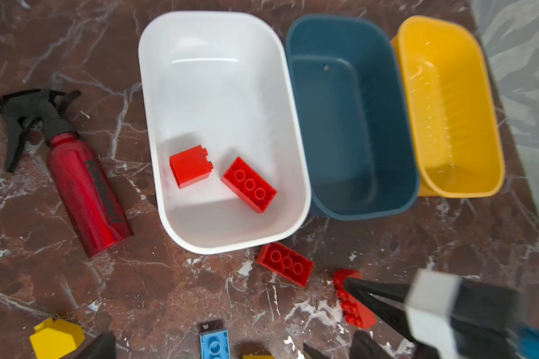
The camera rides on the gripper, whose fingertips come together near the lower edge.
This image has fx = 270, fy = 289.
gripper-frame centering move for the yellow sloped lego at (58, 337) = left 0.160 meters, down 0.136 meters
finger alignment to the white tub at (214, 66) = left 0.020 meters, up 0.069 meters
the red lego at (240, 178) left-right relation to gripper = right
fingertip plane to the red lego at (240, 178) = 0.241 meters
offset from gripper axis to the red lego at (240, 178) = right 0.014 meters, down 0.043 meters
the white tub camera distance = 0.359 meters
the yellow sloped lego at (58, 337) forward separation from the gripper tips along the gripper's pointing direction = 0.110 meters
